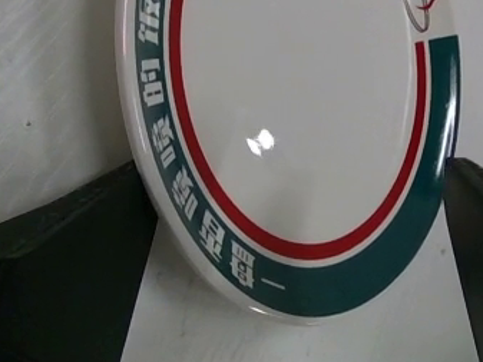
fingers to the plate at (285, 43) how far
Roughly is fine.
5 cm
